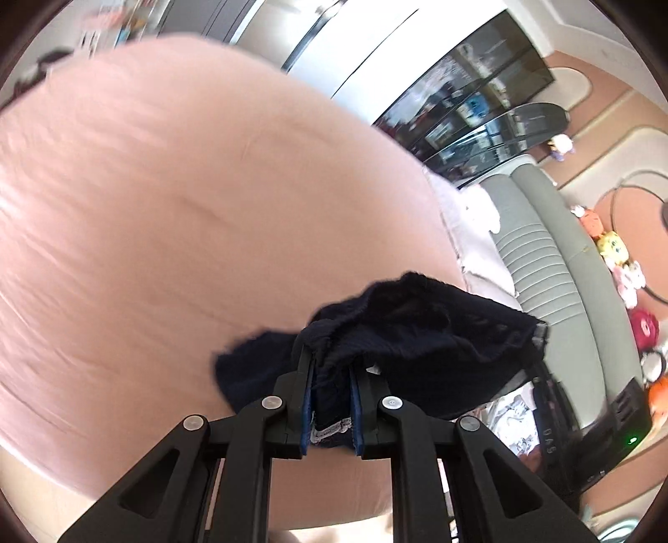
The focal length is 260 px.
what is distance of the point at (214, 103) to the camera 0.434 meters
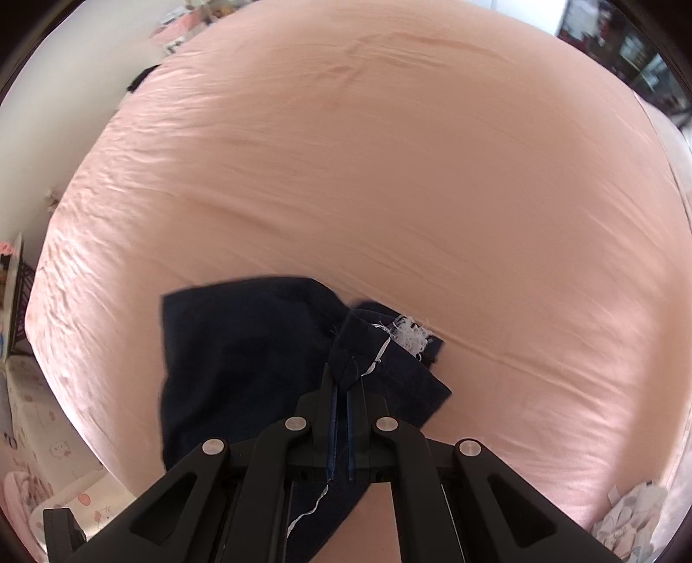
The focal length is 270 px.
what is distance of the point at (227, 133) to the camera 0.287 meters
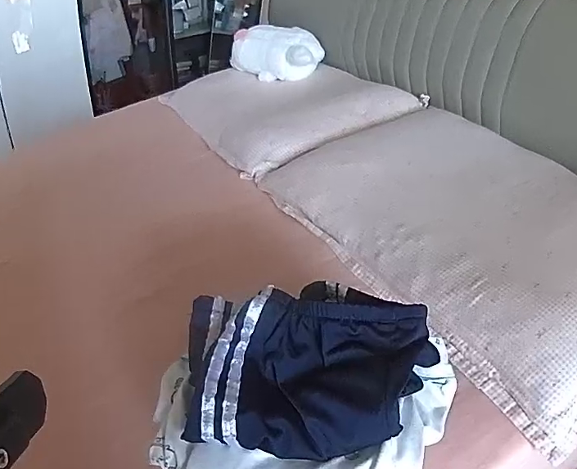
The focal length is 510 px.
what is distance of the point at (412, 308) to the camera 0.392 meters
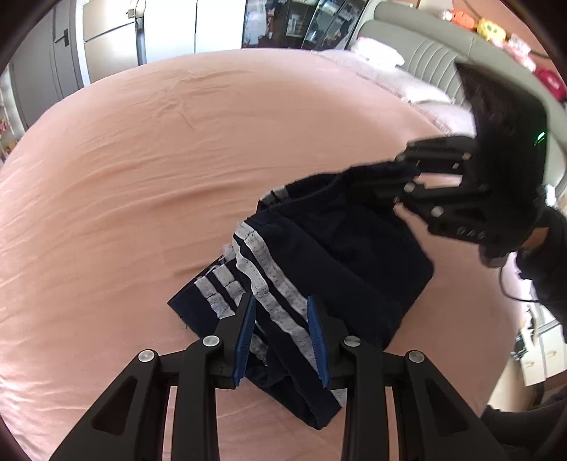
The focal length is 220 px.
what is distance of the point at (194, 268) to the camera 0.188 meters
